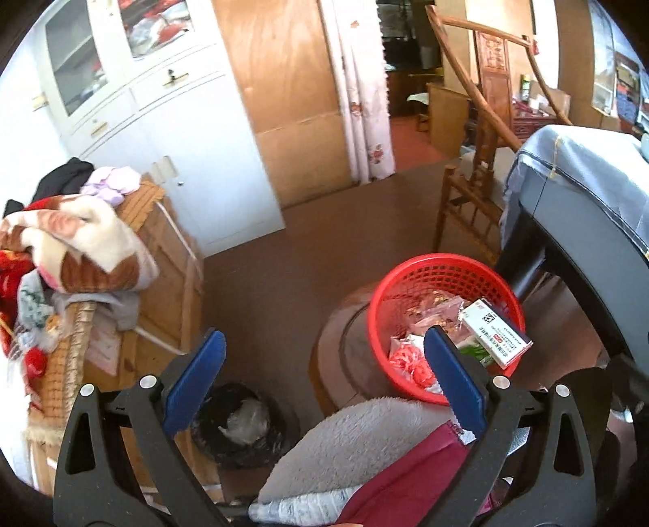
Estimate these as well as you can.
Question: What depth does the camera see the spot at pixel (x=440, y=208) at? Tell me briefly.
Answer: The camera is 83.4cm from the spot at pixel (x=440, y=208).

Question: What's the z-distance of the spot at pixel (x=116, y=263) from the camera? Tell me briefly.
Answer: 39.0cm, roughly.

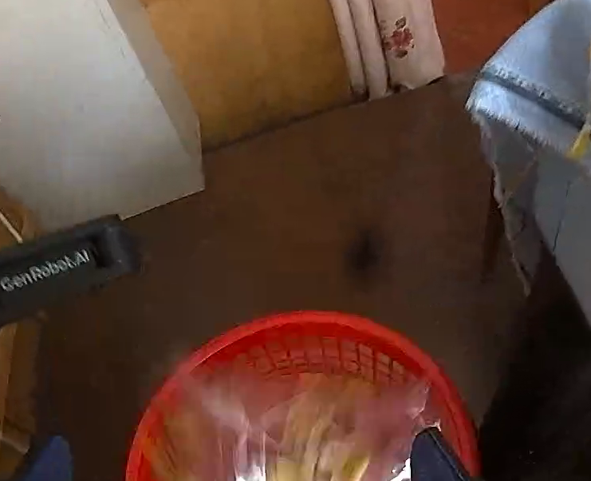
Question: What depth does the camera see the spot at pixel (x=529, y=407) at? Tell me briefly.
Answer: The camera is 35.8cm from the spot at pixel (x=529, y=407).

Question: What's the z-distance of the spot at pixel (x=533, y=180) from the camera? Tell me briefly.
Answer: 21.0cm, roughly.

